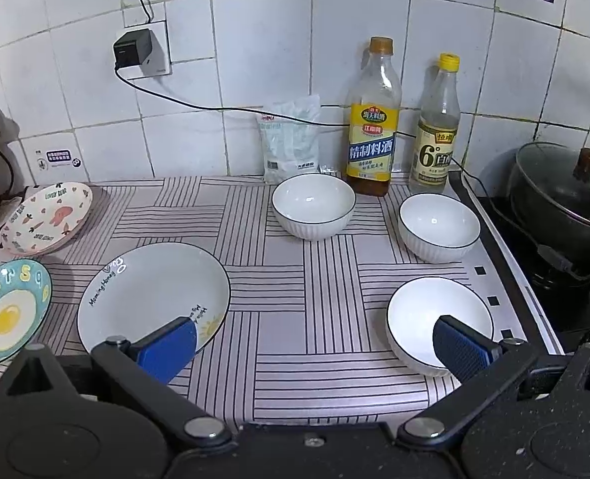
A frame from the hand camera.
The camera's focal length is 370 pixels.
Q1. Estimate how far from the lens pixel (282, 306) is. [mm] No need to be exact. Say it as you would aloud.
A1. Four hundred fifty-six millimetres.

Q2. Estimate how far from the lens pixel (281, 319) is. [mm] No need to be exact. Say it as you would aloud.
A2. Four hundred forty-three millimetres.

Q3. Estimate how far from the lens pixel (208, 156) is. [mm] No need to be exact. Say it as you would aloud.
A3. Six hundred fifty-seven millimetres.

Q4. Estimate how far from the lens pixel (13, 190) is. [mm] No need to be exact. Say it as you would aloud.
A4. Six hundred sixty-five millimetres.

Q5. Estimate how far from the lens pixel (126, 323) is. [mm] No need to be exact. Say it as you would aloud.
A5. Four hundred twenty-six millimetres.

Q6. Estimate how far from the lens pixel (62, 273) is. [mm] No need to be exact. Say it as you would aloud.
A6. Four hundred ninety-nine millimetres.

Q7. How far off is pixel (221, 245) from whoever took this picture? [mm] No need to be exact. Say it as you would aloud.
A7. Five hundred thirty-nine millimetres.

Q8. Tell me how far it is between pixel (126, 323) and pixel (208, 156). [mm] No need to be exact. Say it as you would aloud.
A8. Three hundred fifty millimetres.

